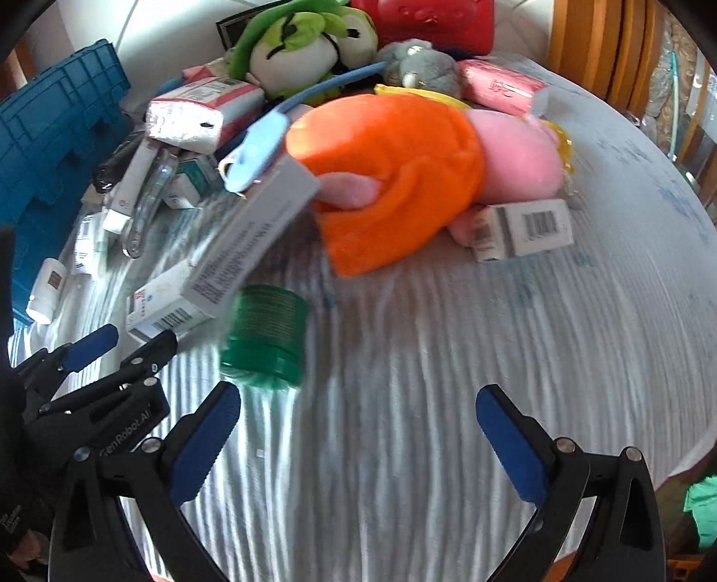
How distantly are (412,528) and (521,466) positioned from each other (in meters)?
0.072

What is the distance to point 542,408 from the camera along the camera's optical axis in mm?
118

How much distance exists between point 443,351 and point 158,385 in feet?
0.465

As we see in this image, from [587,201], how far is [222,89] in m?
0.371

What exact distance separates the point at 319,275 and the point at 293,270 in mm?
18

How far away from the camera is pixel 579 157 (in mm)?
224

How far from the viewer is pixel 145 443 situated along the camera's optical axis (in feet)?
0.189

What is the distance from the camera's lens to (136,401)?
86mm

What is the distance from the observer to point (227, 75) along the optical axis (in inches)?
9.88

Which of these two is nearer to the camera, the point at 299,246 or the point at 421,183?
the point at 421,183

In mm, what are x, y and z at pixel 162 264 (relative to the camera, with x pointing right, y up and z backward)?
(-169, 25, -203)

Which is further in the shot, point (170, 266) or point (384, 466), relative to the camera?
point (170, 266)

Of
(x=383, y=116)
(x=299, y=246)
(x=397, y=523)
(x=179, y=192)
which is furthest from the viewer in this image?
(x=179, y=192)

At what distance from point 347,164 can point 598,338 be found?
0.178 m

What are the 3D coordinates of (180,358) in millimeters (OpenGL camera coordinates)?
(-117, -43, -157)

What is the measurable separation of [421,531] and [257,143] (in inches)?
9.15

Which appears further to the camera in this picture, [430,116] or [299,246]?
[299,246]

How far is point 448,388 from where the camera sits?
0.132 meters

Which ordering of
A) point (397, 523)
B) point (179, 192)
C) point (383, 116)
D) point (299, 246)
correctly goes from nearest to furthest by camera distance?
1. point (397, 523)
2. point (383, 116)
3. point (299, 246)
4. point (179, 192)

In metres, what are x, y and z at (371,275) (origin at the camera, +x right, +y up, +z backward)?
(0.008, 0.009, -0.171)

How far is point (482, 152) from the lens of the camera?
0.435 ft

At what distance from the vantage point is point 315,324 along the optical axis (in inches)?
6.26

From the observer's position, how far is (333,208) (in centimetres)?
12.2
